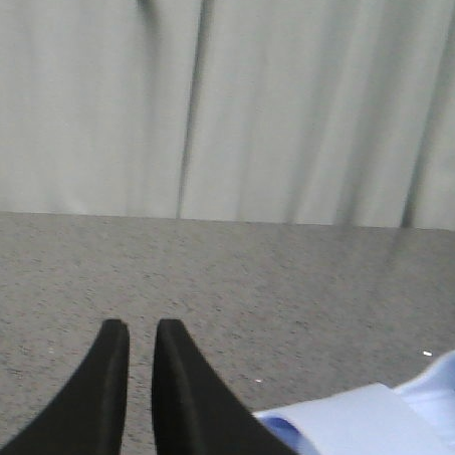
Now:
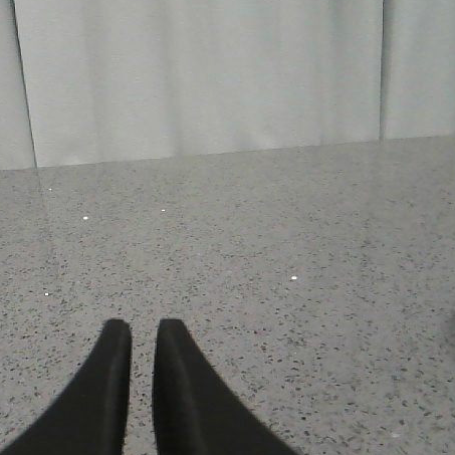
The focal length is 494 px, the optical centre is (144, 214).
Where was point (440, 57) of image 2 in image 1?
[232, 157]
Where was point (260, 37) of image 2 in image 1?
[83, 108]
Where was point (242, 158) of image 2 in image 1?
[51, 221]
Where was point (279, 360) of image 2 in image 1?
out of view
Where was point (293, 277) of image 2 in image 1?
hidden
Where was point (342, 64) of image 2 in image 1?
[153, 147]
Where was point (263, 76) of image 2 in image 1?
[81, 145]
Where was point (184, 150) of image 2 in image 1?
out of view
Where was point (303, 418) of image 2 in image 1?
out of view
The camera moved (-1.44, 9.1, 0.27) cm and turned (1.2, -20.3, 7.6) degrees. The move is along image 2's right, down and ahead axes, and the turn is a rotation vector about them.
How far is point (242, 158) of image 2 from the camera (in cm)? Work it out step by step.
In image 1: (51, 221)
Lens distortion: small
Corrected for the turn = (51, 221) rotated by (-1.2, 20.3, -7.6) degrees = (230, 232)
Parallax in y = 232 - 158 = 74 px
Pixels from centre = 232 - 214 = 18 px
Depth = (focal length * move down - pixels from centre * move ahead) / parallax = (494 * 9.1 - 18 * 0.27) / 74 = (4495.4 - 4.86) / 74 = 4490.54 / 74 = 60.7 cm
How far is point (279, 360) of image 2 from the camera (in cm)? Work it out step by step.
In image 1: out of view, so can't triangulate
Estimated depth: about 25.3 cm
